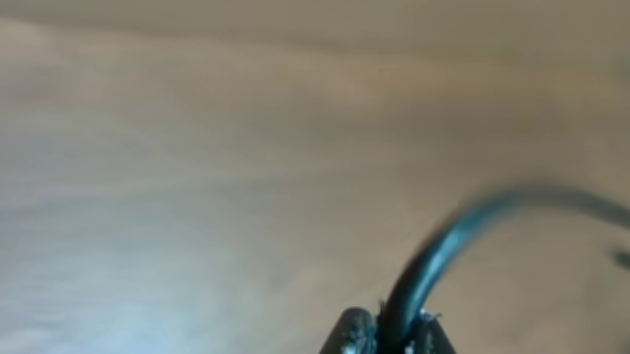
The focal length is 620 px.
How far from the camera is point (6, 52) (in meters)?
0.507

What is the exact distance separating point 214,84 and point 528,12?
464 mm

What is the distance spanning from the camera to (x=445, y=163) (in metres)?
0.713

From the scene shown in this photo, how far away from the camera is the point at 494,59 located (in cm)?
88.1

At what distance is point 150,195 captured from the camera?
51.2 cm

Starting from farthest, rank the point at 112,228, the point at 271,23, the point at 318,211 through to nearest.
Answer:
the point at 271,23, the point at 318,211, the point at 112,228

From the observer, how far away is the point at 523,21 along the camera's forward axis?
0.827 meters

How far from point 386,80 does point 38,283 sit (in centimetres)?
43.3

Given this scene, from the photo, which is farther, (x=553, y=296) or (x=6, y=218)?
(x=553, y=296)

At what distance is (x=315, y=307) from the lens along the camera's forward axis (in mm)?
540

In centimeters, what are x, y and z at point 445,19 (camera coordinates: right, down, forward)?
(16.6, -19.9, 75.4)

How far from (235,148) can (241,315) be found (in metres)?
0.151

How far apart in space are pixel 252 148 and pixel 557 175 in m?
0.460

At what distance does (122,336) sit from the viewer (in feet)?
1.489

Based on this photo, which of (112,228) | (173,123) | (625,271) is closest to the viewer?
(112,228)

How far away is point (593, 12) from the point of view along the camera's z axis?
866 millimetres

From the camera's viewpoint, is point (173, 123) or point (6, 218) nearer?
point (6, 218)

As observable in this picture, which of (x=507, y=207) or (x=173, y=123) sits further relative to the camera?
(x=507, y=207)

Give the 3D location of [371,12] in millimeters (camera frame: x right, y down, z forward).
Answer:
(66, -189, 690)

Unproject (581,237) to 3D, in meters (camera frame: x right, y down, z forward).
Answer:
(0.355, 0.082, 0.787)

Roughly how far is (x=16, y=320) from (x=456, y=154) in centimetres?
48.7

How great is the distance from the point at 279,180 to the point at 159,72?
0.144 meters

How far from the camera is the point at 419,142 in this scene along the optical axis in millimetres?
705
